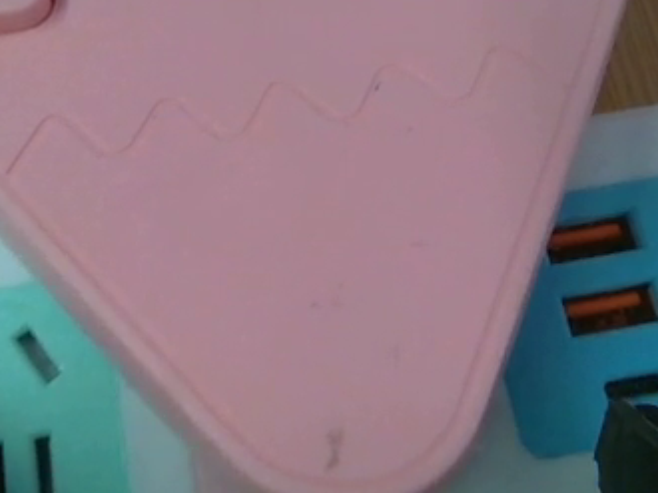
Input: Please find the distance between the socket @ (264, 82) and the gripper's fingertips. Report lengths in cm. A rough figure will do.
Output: 4
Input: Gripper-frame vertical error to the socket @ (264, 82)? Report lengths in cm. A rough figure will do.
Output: 4 up
